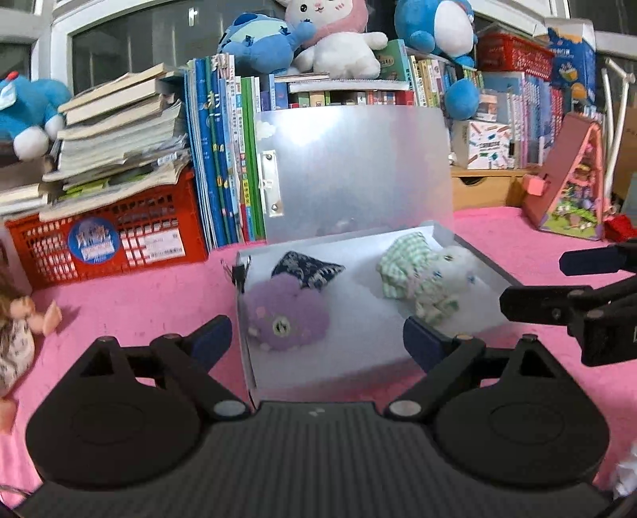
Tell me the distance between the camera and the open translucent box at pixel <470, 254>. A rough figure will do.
34 cm.

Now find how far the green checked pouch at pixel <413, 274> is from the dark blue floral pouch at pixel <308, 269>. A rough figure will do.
12 cm.

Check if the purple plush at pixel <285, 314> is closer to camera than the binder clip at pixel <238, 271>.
Yes.

